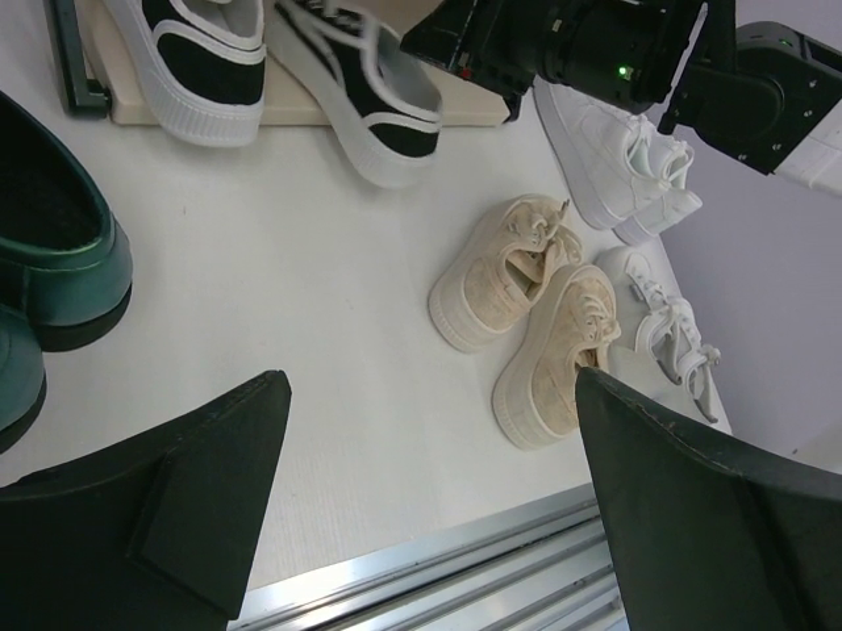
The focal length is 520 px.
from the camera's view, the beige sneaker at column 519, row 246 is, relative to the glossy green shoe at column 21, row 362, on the right.
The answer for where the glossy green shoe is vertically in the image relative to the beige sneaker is down.
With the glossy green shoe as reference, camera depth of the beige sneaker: farther.
